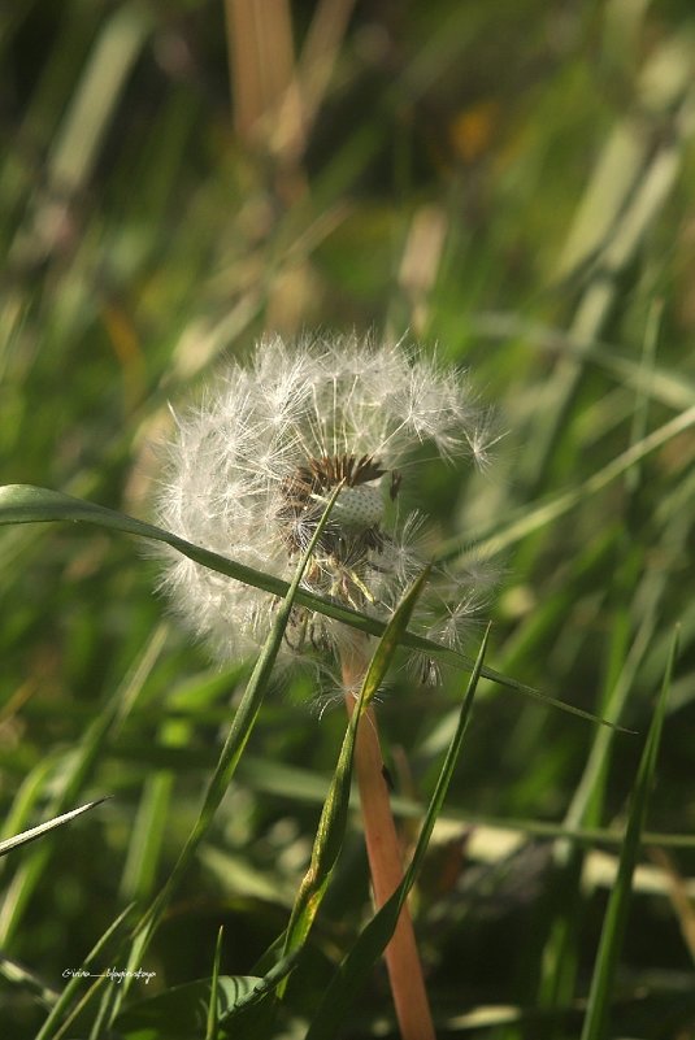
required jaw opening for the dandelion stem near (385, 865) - 4 millimetres
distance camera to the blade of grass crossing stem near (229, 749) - 211 millimetres
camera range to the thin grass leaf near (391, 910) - 209 millimetres
